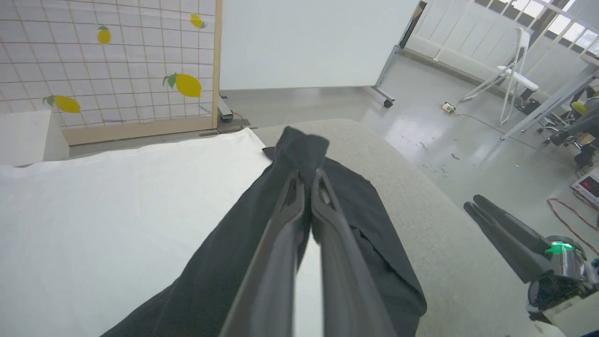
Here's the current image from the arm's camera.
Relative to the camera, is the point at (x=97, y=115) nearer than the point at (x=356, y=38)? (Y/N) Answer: Y
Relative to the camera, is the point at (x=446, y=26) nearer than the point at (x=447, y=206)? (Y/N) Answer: N
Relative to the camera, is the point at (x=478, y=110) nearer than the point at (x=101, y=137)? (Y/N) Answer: N
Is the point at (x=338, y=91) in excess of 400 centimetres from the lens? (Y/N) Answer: N
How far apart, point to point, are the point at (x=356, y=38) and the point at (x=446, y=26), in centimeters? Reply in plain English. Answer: Going straight from the point at (x=356, y=38) to the point at (x=446, y=26) covers 225.2 centimetres.
